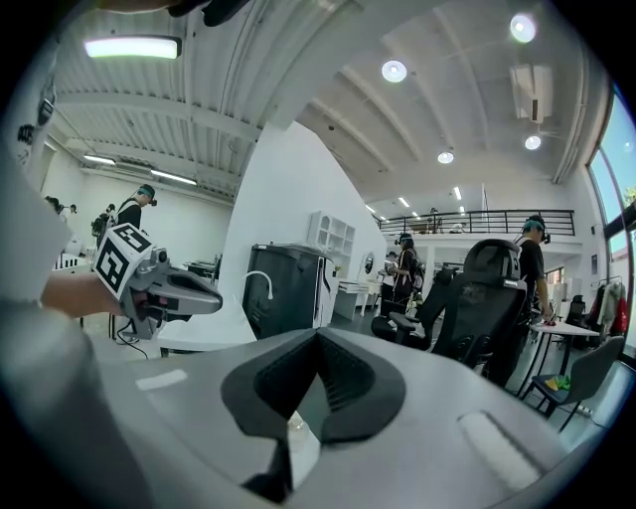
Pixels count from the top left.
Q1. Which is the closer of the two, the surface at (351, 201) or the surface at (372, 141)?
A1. the surface at (351, 201)

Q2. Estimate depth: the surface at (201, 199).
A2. about 3.23 meters

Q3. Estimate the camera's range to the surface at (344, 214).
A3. about 2.91 meters

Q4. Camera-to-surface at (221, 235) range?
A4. about 3.59 meters

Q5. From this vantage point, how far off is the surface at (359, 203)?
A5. about 3.19 meters

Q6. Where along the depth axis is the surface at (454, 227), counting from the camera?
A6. about 3.92 meters

